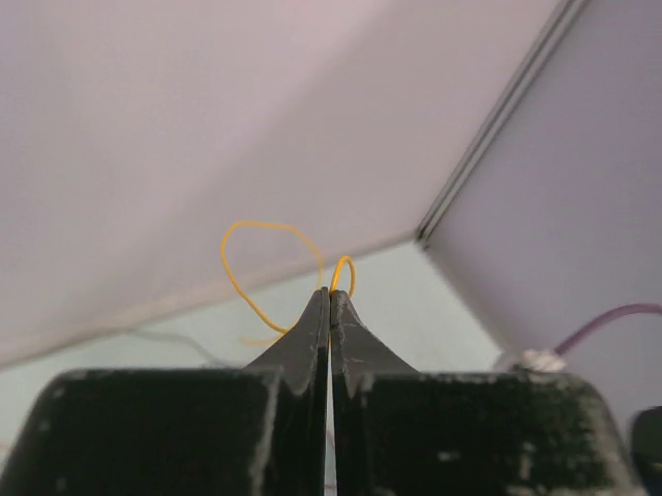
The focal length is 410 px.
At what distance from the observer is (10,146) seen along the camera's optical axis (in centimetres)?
36.5

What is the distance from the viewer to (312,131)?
554mm

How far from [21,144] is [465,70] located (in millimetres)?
587

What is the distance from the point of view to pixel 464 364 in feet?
2.45

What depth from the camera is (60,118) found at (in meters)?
0.37

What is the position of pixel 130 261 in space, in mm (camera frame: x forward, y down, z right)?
(563, 15, -286)

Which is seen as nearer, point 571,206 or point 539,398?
point 539,398

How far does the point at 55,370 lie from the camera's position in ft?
1.80

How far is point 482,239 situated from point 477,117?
266 millimetres

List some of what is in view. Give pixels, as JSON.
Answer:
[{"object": "orange cable", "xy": [271, 224]}]

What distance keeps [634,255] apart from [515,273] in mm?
221

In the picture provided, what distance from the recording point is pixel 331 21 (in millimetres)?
438

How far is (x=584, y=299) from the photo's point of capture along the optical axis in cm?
72.9

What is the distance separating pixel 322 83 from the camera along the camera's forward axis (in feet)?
1.64

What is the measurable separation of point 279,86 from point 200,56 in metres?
0.10

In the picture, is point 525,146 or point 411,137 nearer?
point 411,137

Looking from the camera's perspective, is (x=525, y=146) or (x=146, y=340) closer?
(x=146, y=340)

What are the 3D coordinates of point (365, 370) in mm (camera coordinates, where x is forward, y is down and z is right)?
(77, 23, 6)
